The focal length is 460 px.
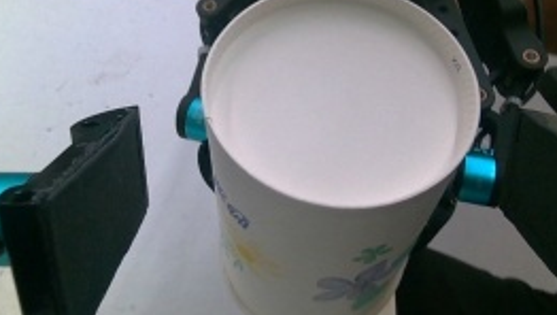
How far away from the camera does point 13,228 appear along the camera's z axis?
0.069m

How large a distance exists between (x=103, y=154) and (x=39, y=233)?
2.1 centimetres

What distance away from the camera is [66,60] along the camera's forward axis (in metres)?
0.376

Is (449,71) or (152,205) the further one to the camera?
(152,205)

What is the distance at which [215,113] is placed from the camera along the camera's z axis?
0.309ft

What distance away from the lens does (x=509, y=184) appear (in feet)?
0.326

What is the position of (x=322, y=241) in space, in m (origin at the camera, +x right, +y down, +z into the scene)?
(0.009, 0.017, 0.098)

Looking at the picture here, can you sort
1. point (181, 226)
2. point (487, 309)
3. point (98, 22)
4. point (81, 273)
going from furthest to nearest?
point (98, 22)
point (487, 309)
point (181, 226)
point (81, 273)

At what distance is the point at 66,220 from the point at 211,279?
0.186m

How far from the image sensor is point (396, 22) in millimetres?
91

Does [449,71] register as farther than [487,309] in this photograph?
No

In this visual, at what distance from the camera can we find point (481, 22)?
15.7 centimetres

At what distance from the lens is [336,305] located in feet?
0.409

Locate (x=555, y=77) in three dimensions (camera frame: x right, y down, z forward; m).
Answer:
(0.210, -0.060, 0.342)

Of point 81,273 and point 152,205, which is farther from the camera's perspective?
point 152,205

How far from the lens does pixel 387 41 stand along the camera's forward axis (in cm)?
8.9

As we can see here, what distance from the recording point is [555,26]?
278 millimetres

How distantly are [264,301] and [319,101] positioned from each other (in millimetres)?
73

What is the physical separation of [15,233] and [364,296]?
86 mm

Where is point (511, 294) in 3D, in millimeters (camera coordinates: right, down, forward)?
(192, 113, 384)

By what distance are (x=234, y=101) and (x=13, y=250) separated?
1.70 inches

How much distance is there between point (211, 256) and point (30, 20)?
0.985 feet

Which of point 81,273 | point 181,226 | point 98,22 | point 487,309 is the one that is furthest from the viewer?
point 98,22
